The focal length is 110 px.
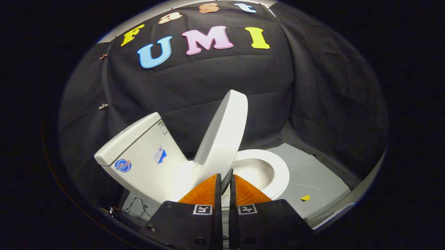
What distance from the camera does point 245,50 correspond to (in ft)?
2.10

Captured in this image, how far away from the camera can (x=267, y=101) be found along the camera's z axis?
857mm

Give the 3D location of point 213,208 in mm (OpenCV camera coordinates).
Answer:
(-9, 67, 65)

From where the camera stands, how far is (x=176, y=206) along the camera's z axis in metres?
0.06

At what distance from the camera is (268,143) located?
1032mm

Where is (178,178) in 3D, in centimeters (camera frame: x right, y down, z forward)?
(-21.2, 25.3, 43.8)

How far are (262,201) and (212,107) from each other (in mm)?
806

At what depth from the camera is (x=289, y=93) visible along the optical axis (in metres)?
0.84

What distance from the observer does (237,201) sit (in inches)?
3.06

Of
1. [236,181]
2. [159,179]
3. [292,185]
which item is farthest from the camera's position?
[292,185]

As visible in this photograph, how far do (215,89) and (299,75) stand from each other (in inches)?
28.49

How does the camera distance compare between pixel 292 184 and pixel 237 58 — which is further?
pixel 237 58

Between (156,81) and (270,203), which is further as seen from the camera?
(156,81)

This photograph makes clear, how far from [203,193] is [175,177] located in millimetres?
422

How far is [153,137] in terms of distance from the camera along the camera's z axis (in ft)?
1.22

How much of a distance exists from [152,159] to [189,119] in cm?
56.2

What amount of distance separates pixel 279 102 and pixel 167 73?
92.0cm

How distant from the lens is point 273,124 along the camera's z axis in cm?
97.6

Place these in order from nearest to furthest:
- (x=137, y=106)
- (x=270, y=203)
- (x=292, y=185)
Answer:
(x=270, y=203)
(x=292, y=185)
(x=137, y=106)

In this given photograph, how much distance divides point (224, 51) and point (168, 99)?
588 mm

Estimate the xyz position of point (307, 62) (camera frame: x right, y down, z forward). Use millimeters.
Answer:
(667, -624, 567)

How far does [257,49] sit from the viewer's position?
0.64 meters

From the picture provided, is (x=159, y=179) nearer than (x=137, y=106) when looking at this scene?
Yes
